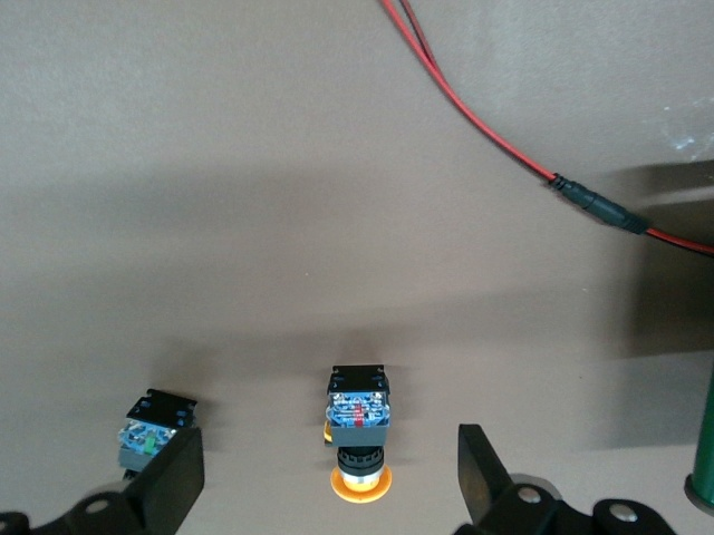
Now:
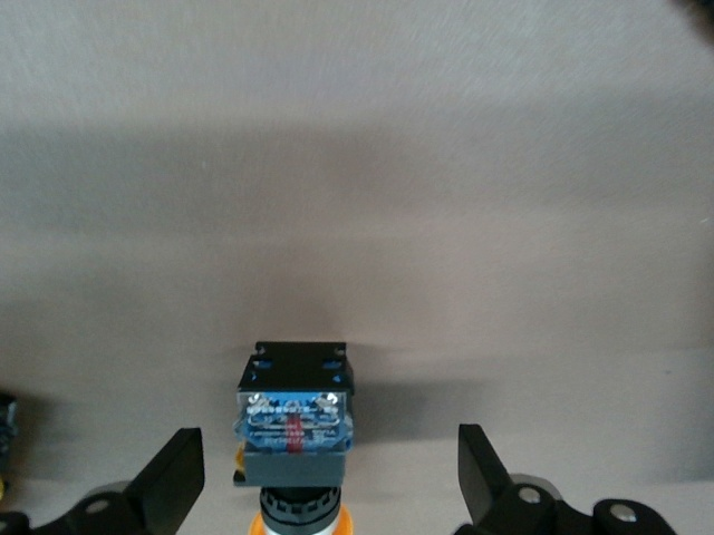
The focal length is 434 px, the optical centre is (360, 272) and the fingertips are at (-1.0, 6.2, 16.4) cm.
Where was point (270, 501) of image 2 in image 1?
[344, 455]
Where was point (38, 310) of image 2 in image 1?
[213, 352]
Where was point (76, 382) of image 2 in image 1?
[231, 392]
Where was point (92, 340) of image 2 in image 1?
[241, 367]
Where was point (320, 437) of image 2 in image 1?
[372, 417]
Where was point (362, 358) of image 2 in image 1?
[393, 373]
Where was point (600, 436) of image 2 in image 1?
[544, 419]
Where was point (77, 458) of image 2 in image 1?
[228, 438]
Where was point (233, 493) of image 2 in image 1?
[316, 459]
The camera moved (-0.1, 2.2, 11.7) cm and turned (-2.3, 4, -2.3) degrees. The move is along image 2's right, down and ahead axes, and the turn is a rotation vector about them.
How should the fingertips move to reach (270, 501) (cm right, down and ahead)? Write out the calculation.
In image 1: (344, 455)
Lens distortion: small
Without the rotation = (344, 455) rotated by (2.3, -4, 2.3) degrees = (307, 434)
Disparity in y = 434 - 501 = -67 px
Pixels from centre = 434 - 272 = 162 px
Depth = (focal length × move down - pixels from centre × move ahead) / disparity = (434 × 2.2 - 162 × 11.7) / (-67) = (954.8 - 1895.4) / (-67) = -940.6 / (-67) = 14.0 cm
Right of the camera = (x - centre x) × depth / focal length = (270 - 360) × 14.0 / 434 = -2.9 cm
Down from the camera = (y - centre y) × depth / focal length = (501 - 272) × 14.0 / 434 = 7.4 cm
From the fingertips = (right, down, depth) - fingertips = (-2.9, 7.4, 14.0) - (-1.0, 6.2, 16.4) = (-1.9, 1.2, -2.4) cm
Between the fingers? maybe
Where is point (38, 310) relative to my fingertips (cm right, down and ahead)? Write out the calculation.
In image 1: (213, 352)
Lens distortion: small
Without the rotation = (213, 352) rotated by (2.3, -4, 2.3) degrees = (177, 329)
Disparity in x = 177 - 38 = 139 px
Pixels from centre = 177 - 360 = -183 px
Depth = (focal length × move right - pixels from centre × move ahead) / disparity = (434 × (-0.1) - (-183) × 11.7) / 139 = (-43.4 - (-2141.1)) / 139 = 2097.7 / 139 = 15.1 cm
Right of the camera ≈ -11.4 cm
Down from the camera ≈ 1.3 cm
From the fingertips = (right, down, depth) - fingertips = (-11.4, 1.3, 15.1) - (-1.0, 6.2, 16.4) = (-10.4, -4.9, -1.3) cm
Between the fingers? no
